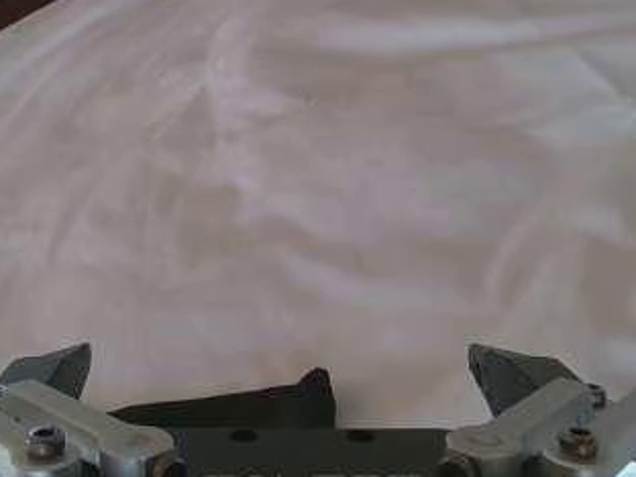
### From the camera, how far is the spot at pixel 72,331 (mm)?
~549 millimeters.

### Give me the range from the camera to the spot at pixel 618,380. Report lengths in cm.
~32.3 centimeters.

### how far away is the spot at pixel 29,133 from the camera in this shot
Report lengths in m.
~0.904 meters.

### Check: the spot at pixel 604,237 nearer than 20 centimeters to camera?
No.

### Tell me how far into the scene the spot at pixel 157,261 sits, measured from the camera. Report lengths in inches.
~22.3 inches.

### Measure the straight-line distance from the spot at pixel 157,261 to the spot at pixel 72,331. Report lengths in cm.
~7.6 centimeters.

